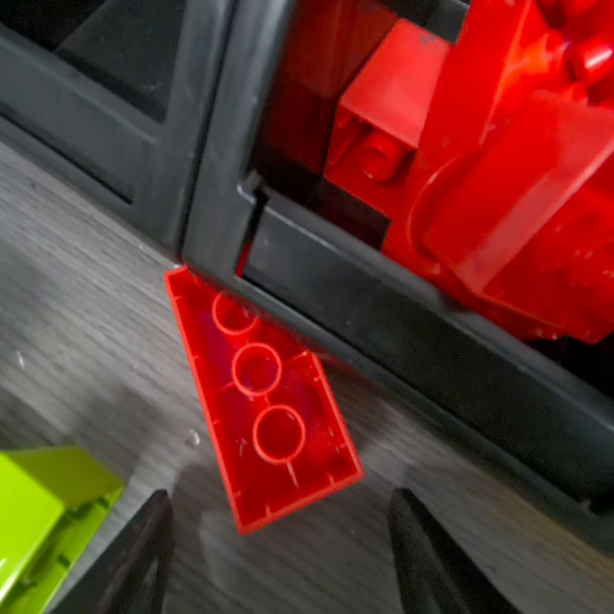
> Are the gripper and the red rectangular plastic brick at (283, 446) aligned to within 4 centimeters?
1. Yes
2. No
1.
